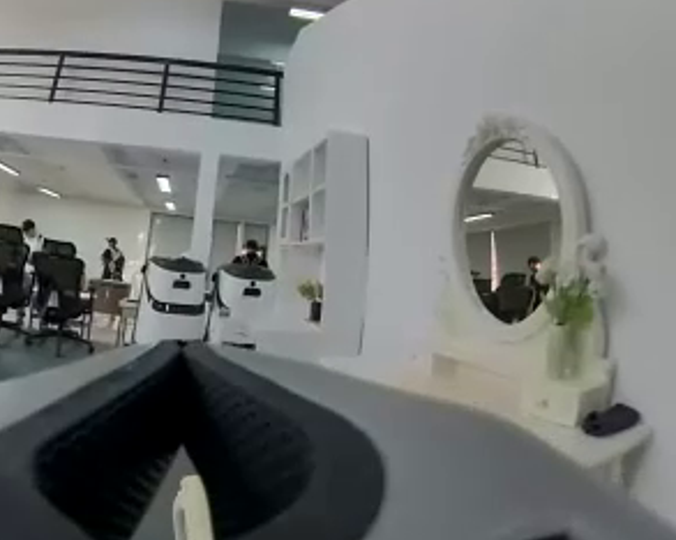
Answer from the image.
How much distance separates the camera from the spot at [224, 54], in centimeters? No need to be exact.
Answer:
The distance from the camera to the spot at [224, 54] is 408 cm.
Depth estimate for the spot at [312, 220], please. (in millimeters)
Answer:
Along the camera's viewing axis, the spot at [312, 220] is 2251 mm out.
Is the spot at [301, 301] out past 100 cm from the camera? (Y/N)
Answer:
Y
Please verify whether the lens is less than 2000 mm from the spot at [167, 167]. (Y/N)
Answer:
N
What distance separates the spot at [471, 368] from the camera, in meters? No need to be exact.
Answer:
The spot at [471, 368] sits 1.21 m from the camera.
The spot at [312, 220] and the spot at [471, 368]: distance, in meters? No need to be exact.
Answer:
Measured in 3D, the distance from the spot at [312, 220] to the spot at [471, 368] is 1.35 m.
